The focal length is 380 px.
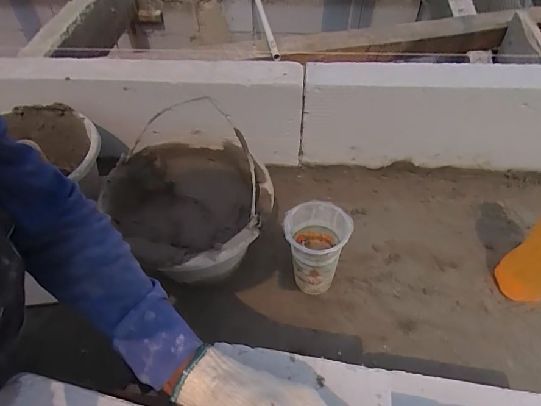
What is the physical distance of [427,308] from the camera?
24.30 inches

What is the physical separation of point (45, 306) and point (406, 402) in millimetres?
551

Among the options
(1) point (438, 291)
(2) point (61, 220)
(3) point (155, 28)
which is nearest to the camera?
(2) point (61, 220)

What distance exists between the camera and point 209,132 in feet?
2.380

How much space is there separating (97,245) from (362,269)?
0.456 m

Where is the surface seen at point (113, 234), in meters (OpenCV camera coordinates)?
(-0.156, 0.031, 0.373)

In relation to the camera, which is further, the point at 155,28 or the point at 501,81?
the point at 155,28

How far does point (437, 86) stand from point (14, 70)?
760 millimetres

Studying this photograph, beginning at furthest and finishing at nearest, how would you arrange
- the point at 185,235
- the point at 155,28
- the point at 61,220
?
the point at 155,28 > the point at 185,235 > the point at 61,220

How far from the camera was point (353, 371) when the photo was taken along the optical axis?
0.413 metres

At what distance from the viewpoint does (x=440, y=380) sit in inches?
18.73

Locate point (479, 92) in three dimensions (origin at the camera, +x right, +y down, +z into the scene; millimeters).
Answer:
(344, -181, 650)

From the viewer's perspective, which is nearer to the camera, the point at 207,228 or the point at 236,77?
the point at 207,228

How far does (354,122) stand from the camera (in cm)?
70.3

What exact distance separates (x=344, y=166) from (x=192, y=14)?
1375 millimetres

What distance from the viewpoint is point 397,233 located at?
71.2cm

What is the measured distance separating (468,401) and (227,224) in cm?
38.0

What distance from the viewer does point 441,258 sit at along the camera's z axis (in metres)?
0.676

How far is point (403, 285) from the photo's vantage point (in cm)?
64.6

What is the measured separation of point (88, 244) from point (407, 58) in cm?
63.0

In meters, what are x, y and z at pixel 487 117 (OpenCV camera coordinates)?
(0.380, -0.150, 0.693)

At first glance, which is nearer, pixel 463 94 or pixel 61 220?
pixel 61 220

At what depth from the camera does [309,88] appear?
0.653 metres
